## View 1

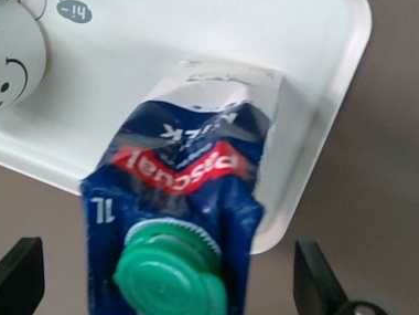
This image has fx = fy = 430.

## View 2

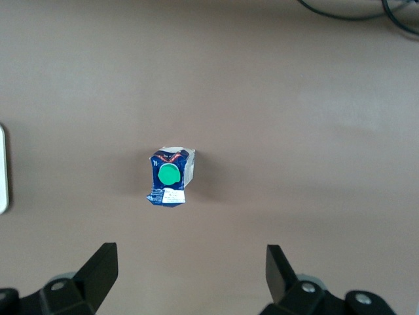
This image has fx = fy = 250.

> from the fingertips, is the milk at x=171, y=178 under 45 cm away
Yes
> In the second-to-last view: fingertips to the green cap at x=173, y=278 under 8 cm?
Yes
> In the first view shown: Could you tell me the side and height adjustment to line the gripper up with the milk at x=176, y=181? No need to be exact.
0 cm right, 3 cm up
